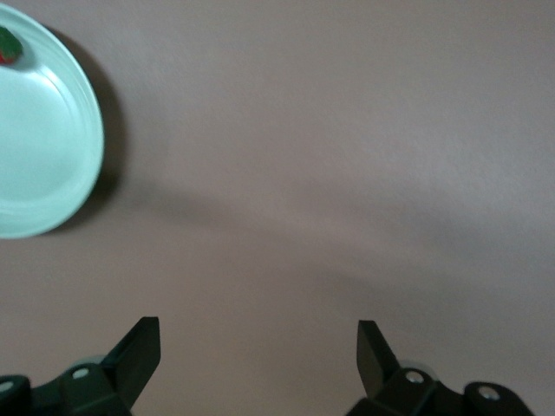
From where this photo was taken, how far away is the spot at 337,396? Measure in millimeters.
384 mm.

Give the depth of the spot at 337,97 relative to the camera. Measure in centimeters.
30.9 cm.

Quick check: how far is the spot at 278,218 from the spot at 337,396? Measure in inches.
8.7 in.

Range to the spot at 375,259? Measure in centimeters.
34.6 cm.

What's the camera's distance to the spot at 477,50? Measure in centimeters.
30.2 cm.

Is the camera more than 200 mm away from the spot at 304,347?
Yes.

